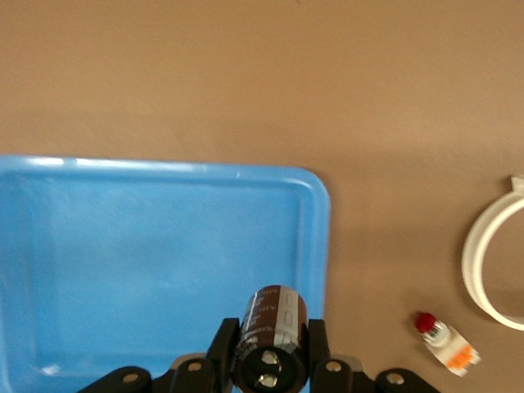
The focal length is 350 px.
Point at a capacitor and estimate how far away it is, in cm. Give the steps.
Location: (270, 360)
Opposite edges: (238, 344), (306, 344)
Apparent size = 306 - 238 = 68 px
Real size ≈ 2.6 cm
Distance = focal length * real size / apparent size = 350 * 2.6 / 68 = 13.4 cm
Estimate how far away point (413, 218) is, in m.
0.389
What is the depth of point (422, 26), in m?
0.353
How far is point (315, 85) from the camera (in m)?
0.355
